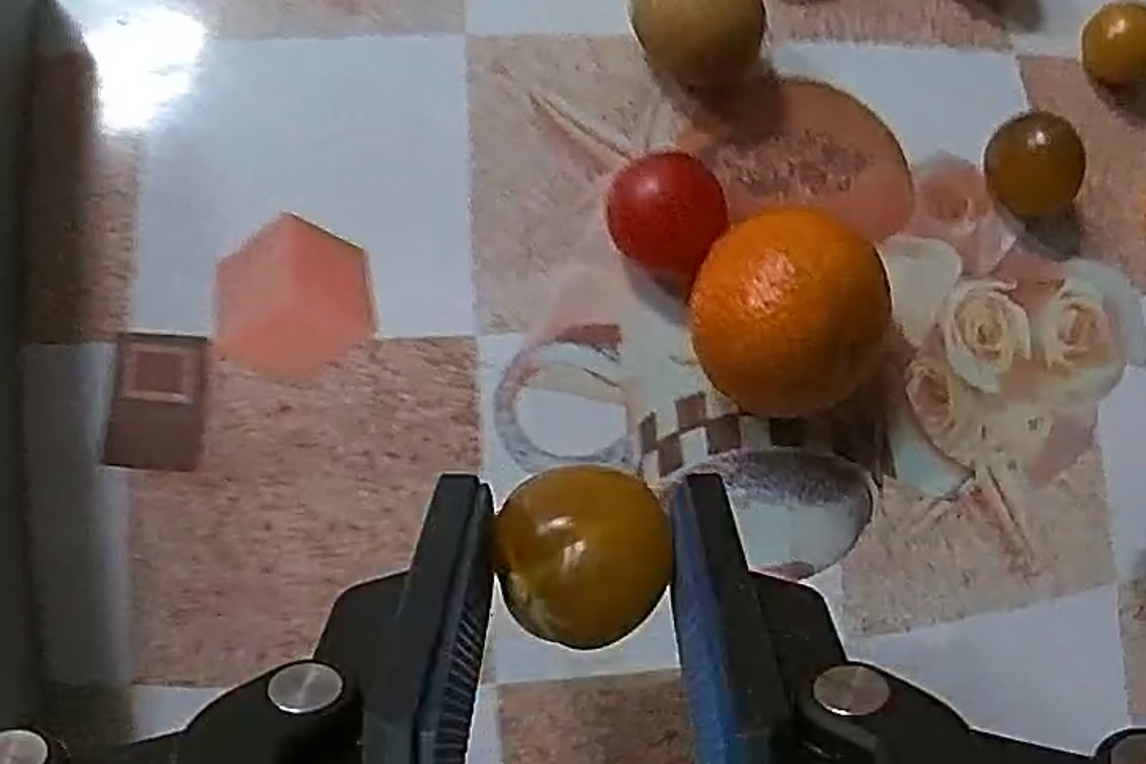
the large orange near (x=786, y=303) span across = 3 cm
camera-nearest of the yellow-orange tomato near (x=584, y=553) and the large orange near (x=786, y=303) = the yellow-orange tomato
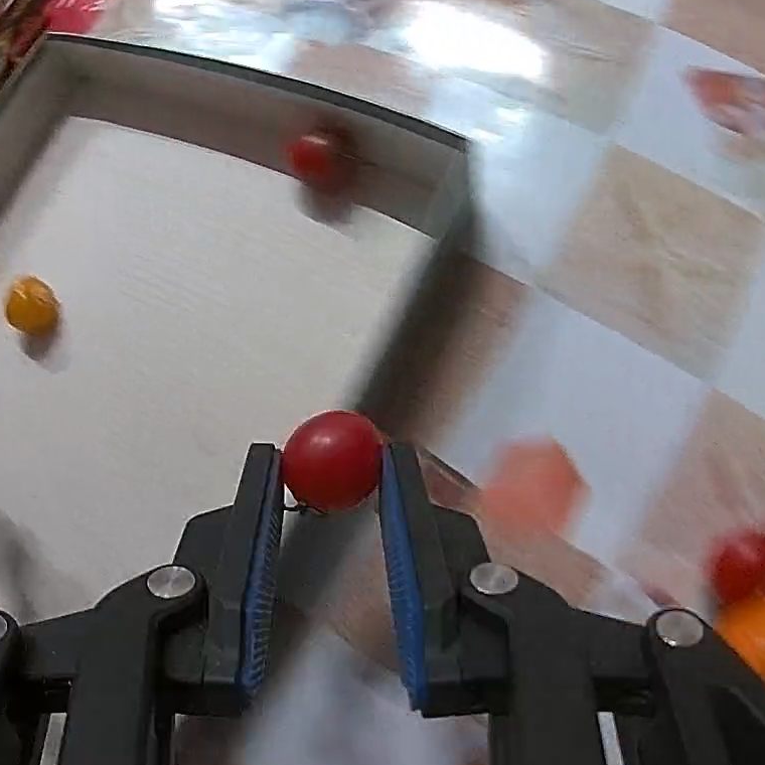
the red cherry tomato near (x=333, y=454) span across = 2 cm
